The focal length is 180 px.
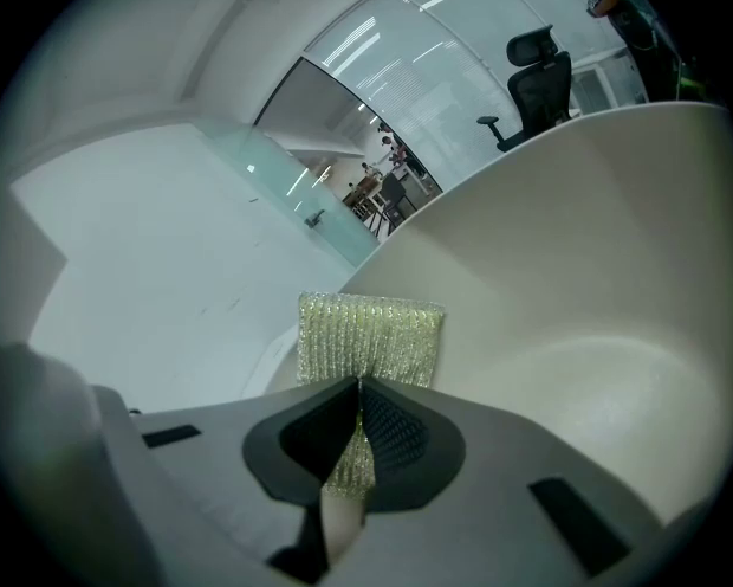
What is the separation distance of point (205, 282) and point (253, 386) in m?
0.498

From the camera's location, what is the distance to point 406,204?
2910 millimetres

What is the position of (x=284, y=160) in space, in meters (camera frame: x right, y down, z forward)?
(-0.863, -1.406, 1.520)

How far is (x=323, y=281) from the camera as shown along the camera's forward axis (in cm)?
117.3

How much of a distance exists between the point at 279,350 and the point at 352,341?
532mm

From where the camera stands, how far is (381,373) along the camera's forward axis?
0.117m

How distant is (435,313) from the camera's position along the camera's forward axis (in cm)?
12.2

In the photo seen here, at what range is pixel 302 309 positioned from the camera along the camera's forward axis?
0.123 m

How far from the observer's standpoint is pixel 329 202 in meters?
1.621

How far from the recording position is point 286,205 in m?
1.246

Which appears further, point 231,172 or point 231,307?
point 231,172

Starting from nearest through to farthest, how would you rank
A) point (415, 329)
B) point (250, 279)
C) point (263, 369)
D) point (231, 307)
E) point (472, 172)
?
point (415, 329) → point (263, 369) → point (231, 307) → point (250, 279) → point (472, 172)

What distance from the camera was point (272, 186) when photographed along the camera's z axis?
121.8 centimetres

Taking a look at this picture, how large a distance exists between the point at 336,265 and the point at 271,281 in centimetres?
57.1

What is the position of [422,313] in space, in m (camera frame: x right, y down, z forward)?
(0.039, 0.014, 0.122)

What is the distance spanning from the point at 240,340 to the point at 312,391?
29.81 inches

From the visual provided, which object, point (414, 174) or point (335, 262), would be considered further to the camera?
point (414, 174)
